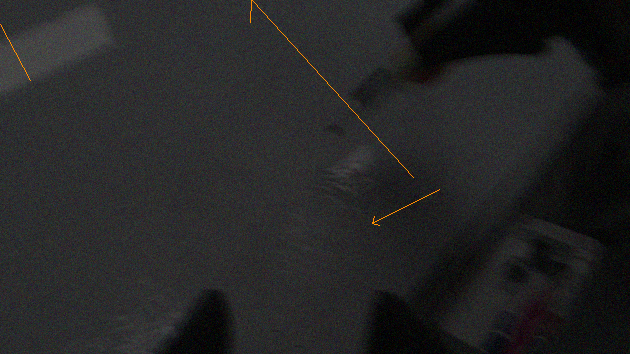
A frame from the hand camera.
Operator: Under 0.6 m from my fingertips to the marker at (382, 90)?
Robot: Yes
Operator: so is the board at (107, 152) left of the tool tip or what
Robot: Yes
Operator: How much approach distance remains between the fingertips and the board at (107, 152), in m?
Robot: About 0.22 m
